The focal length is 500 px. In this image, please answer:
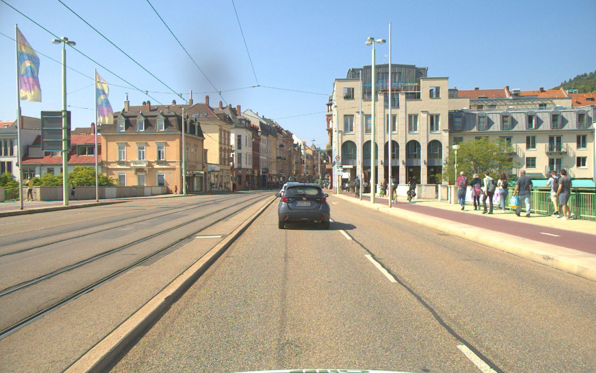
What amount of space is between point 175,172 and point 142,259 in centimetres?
6144

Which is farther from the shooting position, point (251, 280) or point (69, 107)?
point (69, 107)

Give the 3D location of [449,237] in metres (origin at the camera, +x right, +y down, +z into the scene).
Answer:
(4.25, 1.48, 14.52)

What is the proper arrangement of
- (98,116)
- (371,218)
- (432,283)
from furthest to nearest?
(98,116)
(371,218)
(432,283)

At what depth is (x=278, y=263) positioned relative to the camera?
9.55m

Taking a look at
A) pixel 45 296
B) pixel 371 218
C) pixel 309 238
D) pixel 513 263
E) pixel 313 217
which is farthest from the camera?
pixel 371 218

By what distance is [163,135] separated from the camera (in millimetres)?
69300

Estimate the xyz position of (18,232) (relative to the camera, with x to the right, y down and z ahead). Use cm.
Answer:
(-931, 152, 1640)

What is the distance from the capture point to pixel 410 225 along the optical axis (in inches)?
729

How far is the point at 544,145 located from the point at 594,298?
6568 centimetres

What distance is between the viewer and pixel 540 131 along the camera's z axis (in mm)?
65805

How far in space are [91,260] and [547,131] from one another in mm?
67134

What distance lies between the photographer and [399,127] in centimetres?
6692

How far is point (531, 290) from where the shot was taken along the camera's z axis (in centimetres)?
733

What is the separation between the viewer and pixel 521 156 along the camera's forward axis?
66.5m

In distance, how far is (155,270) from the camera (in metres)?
8.21

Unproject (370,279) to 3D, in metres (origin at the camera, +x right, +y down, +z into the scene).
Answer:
(1.07, 1.45, 7.93)

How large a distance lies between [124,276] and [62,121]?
30.2 meters

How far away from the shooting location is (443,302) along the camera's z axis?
6525 millimetres

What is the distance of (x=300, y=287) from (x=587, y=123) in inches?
2737

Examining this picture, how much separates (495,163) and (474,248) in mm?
59166

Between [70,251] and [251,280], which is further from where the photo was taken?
[70,251]

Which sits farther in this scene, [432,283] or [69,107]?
[69,107]
